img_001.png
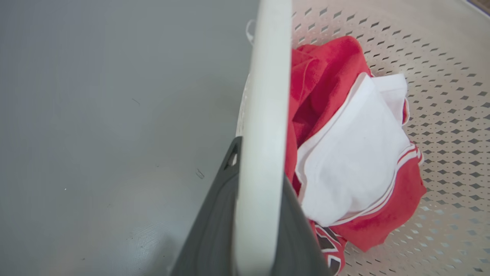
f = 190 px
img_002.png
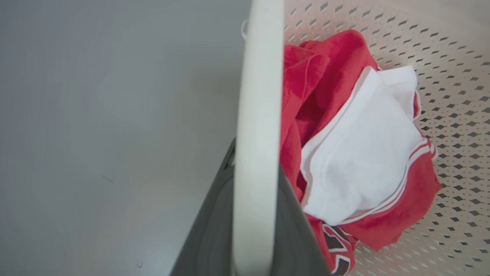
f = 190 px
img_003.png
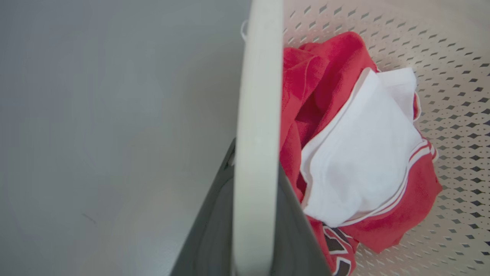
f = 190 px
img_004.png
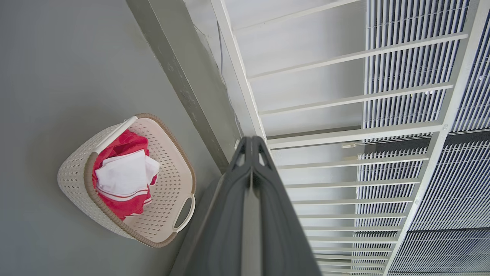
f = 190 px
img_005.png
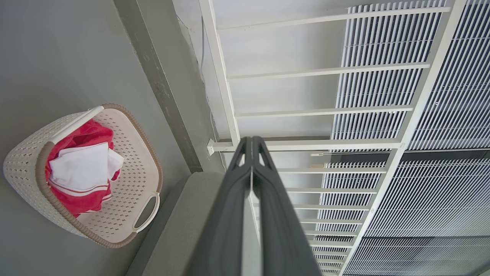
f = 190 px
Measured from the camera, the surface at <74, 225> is 29.9 cm away.
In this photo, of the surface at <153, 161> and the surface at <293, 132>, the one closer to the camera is the surface at <153, 161>.
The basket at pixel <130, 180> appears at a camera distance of 51.9 cm.
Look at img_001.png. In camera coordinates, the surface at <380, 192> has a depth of 15.6 cm.
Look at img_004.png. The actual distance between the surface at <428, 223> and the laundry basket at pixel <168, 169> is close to 171.6 cm.
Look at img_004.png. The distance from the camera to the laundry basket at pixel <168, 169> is 55.8 cm.
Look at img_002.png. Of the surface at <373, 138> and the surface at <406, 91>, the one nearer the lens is the surface at <373, 138>.
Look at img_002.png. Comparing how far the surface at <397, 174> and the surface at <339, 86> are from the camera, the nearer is the surface at <339, 86>.
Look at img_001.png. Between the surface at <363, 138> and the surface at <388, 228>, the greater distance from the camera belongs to the surface at <388, 228>.
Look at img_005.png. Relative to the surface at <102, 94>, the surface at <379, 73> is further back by 25.7 cm.
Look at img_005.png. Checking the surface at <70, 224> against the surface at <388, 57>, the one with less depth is the surface at <70, 224>.
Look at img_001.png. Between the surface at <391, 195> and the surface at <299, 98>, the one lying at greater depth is the surface at <391, 195>.
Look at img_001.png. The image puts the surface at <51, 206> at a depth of 17.6 cm.
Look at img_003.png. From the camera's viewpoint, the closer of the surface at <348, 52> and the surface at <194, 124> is the surface at <348, 52>.
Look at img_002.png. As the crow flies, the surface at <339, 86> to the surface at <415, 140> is 10.5 cm.
